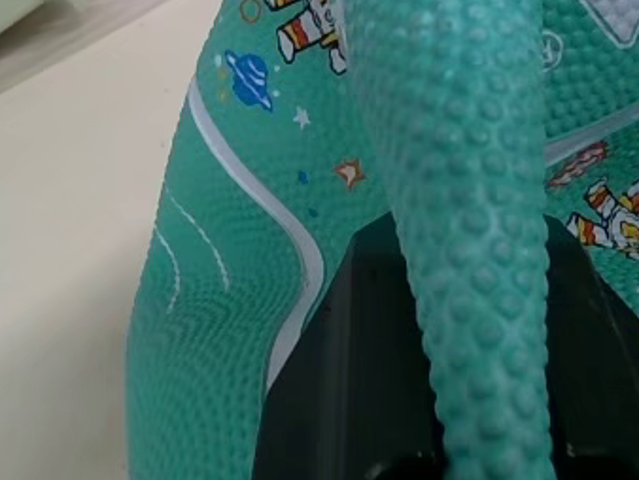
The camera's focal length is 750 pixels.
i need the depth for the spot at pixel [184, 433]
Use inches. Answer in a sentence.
In camera coordinates, the spot at pixel [184, 433] has a depth of 4.3 inches.
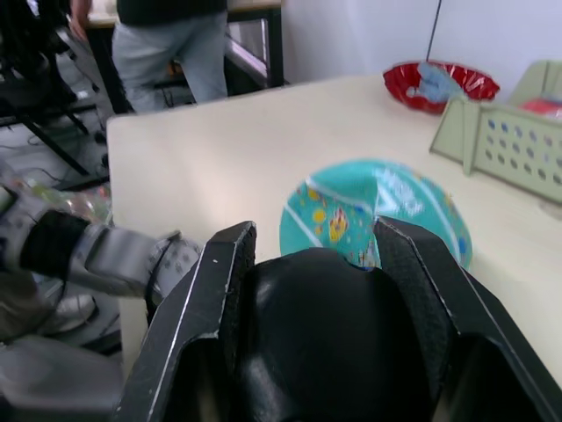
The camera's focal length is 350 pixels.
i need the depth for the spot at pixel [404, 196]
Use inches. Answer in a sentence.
In camera coordinates, the spot at pixel [404, 196] has a depth of 10.2 inches.
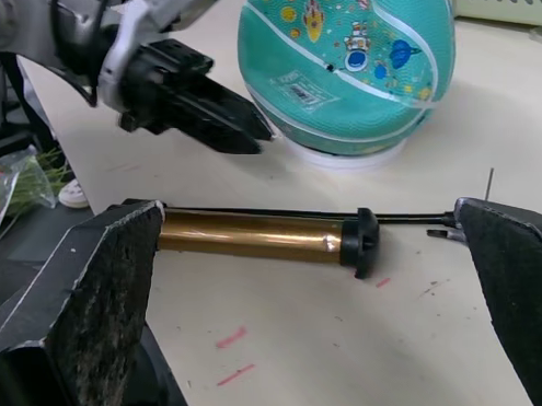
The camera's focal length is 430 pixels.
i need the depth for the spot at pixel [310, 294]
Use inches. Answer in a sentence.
In camera coordinates, the spot at pixel [310, 294] has a depth of 10.6 inches.
